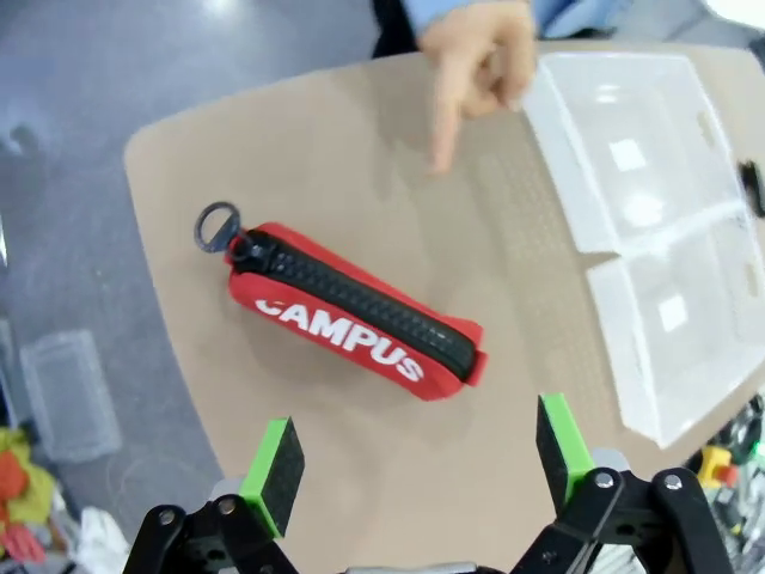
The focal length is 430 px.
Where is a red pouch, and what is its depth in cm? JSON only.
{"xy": [353, 316], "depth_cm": 29.2}
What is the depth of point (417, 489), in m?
0.401
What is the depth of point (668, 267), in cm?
48.0
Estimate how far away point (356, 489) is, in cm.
38.9
